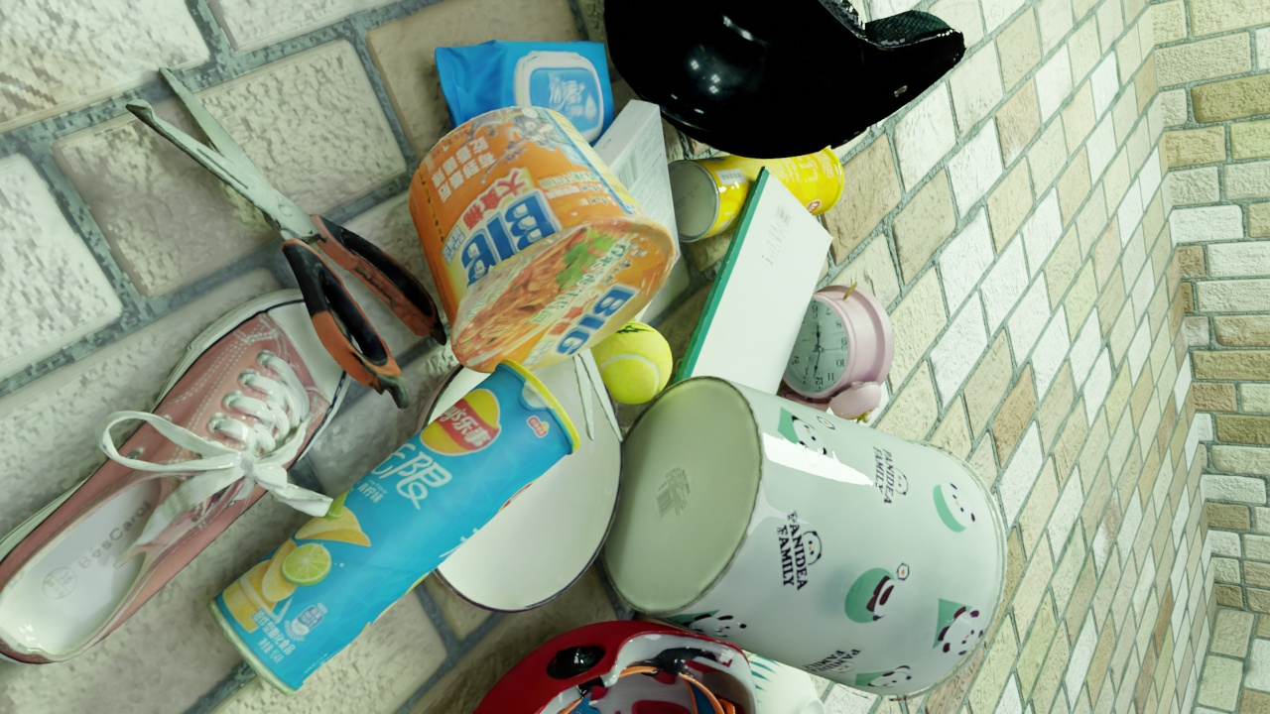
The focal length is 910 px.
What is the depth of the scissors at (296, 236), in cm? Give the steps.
Edges: (126, 107), (402, 382)
Real size across the line of sight ≈ 22.0 cm
Size in pixels = sqrt((402 - 126)^2 + (382 - 107)^2) = 390 px
Depth = focal length * real size / size in pixels = 910 * 22.0 / 390 = 51.3 cm
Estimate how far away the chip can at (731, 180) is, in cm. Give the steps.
Edges: (673, 202), (844, 177)
Real size across the line of sight ≈ 15.8 cm
Size in pixels = sqrt((844 - 673)^2 + (202 - 177)^2) = 173 px
Depth = focal length * real size / size in pixels = 910 * 15.8 / 173 = 83.1 cm
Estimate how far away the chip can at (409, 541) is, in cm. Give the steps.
Edges: (243, 656), (548, 391)
Real size across the line of sight ≈ 23.1 cm
Size in pixels = sqrt((548 - 243)^2 + (656 - 391)^2) = 404 px
Depth = focal length * real size / size in pixels = 910 * 23.1 / 404 = 52.0 cm
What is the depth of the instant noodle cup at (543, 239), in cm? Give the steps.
Edges: (503, 108), (579, 352)
Real size across the line of sight ≈ 16.1 cm
Size in pixels = sqrt((579 - 503)^2 + (352 - 108)^2) = 256 px
Depth = focal length * real size / size in pixels = 910 * 16.1 / 256 = 57.2 cm
